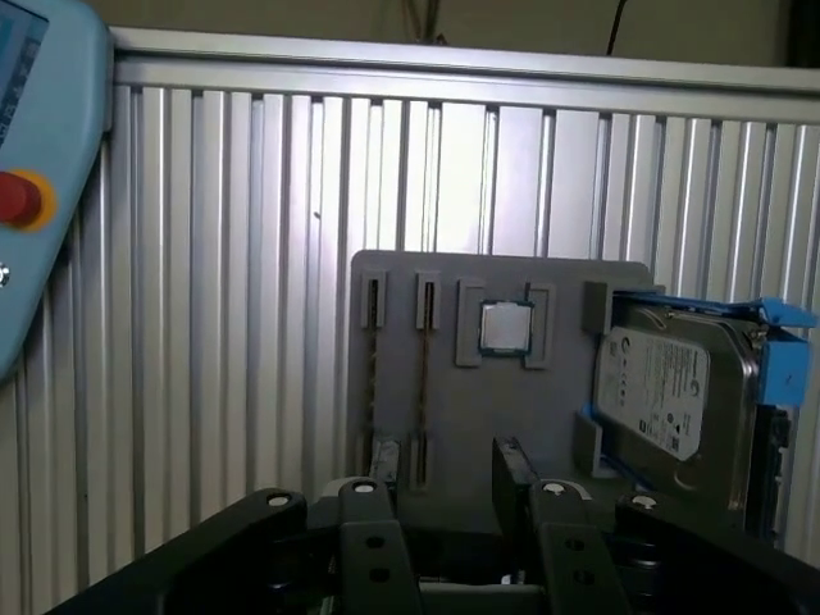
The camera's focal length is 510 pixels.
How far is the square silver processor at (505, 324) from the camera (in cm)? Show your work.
True size ≈ 3.5 cm
Edge pixels: (503, 354), (507, 303)
Size in the image = sqrt((507 - 503)^2 + (354 - 303)^2) = 51 px
Depth = focal length * true size / size in the image = 510 * 3.5 / 51 = 35.0 cm
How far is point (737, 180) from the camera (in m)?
0.352
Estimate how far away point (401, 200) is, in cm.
34.6
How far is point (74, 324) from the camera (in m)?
0.348
